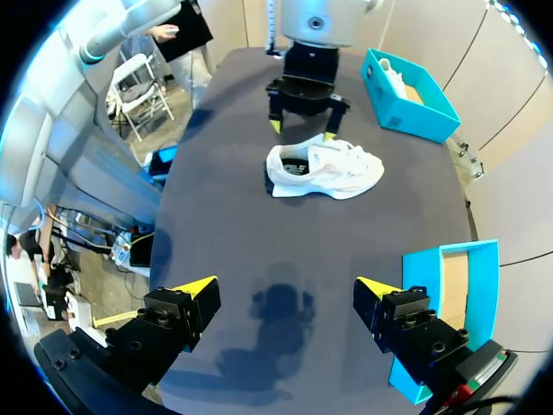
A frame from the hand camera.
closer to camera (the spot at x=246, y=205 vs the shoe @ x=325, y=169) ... The shoe @ x=325, y=169
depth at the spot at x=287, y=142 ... 19.7 in
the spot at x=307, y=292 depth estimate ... 14.8 in
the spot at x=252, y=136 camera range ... 20.2 in
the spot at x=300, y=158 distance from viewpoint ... 16.8 in
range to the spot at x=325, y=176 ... 14.7 in
